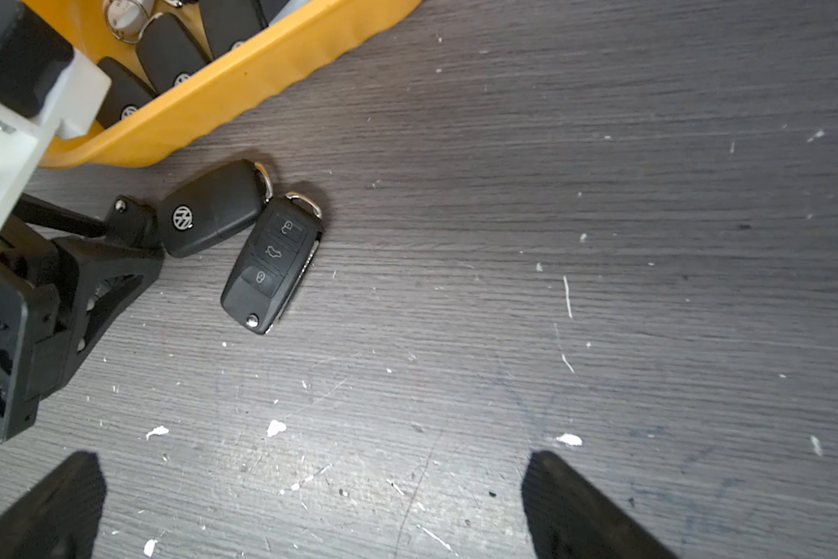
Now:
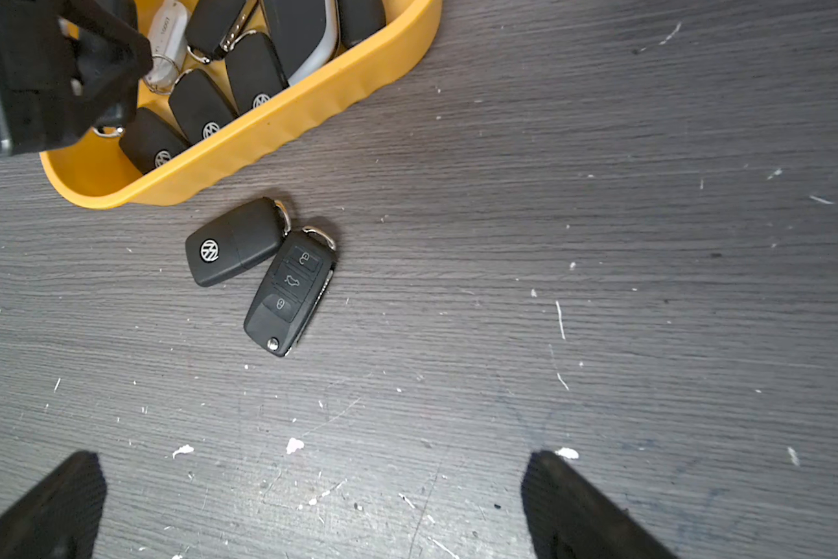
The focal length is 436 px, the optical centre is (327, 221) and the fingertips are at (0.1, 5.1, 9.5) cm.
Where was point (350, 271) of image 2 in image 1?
[337, 242]
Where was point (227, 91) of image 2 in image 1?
[202, 40]
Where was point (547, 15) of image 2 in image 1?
out of view
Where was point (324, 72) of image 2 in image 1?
[308, 10]
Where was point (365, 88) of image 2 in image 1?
[357, 35]
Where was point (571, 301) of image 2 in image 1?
[580, 276]
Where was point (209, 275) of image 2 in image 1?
[182, 245]
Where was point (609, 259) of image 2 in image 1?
[624, 230]
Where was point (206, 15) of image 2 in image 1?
out of view
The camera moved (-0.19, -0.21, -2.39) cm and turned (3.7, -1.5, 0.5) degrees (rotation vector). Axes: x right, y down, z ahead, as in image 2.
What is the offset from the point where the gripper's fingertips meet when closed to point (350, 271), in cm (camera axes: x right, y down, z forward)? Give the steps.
Match in image 1: (337, 242)
Lens distortion: small
With the camera's turn undone = (337, 242) rotated by (-3.7, 1.5, -0.5) degrees = (349, 270)
Disparity in x = 349 − 350 = -1 px, too small to triangulate
Depth by eye ≈ 25.0 cm
Right of the camera ≈ 1.3 cm
Down from the camera ≈ 2.7 cm
From the fingertips = (right, down, depth) − fingertips = (1.3, 2.7, 25.0) − (0.1, 5.1, 9.5) = (1.2, -2.4, 15.5) cm
Is that point where the fingertips would close? no
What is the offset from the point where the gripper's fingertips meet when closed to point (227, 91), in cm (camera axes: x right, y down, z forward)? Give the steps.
Match in image 1: (202, 40)
Lens distortion: small, but non-square pixels can throw off triangulation
Depth by eye ≈ 27.5 cm
Right of the camera ≈ -6.3 cm
Down from the camera ≈ -7.6 cm
From the fingertips = (right, down, depth) − fingertips = (-6.3, -7.6, 27.5) − (0.1, 5.1, 9.5) = (-6.4, -12.7, 18.0) cm
Is that point where the fingertips would close? no
